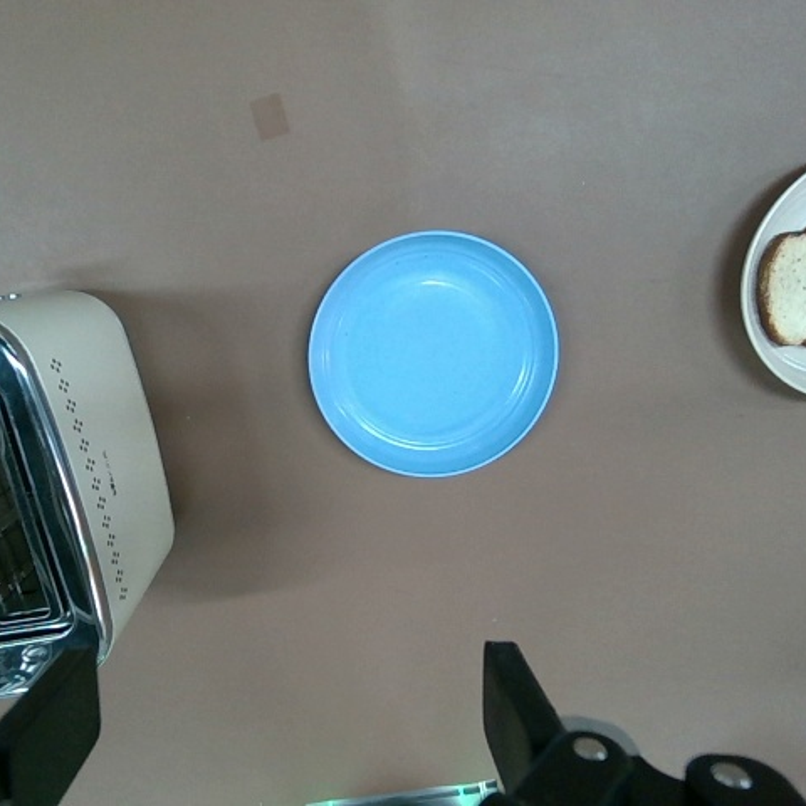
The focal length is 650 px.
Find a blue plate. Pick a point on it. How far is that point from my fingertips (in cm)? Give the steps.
Where the fingertips would meet: pixel (295, 656), depth: about 16.4 cm
Blue plate: pixel (434, 348), depth: about 53.6 cm
Ahead = object depth - fingertip depth = 53.6 - 16.4 = 37.2 cm
Right of the fingertips: about 9.1 cm
Down from the fingertips: about -11.3 cm
Distance = sqrt(ahead^2 + right^2 + down^2) = sqrt(37.2^2 + 9.1^2 + (-11.3)^2) = 39.9 cm
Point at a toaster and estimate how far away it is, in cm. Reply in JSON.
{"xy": [15, 390], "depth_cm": 36.9}
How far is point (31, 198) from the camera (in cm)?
51.9
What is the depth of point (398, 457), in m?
0.552
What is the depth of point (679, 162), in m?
0.504
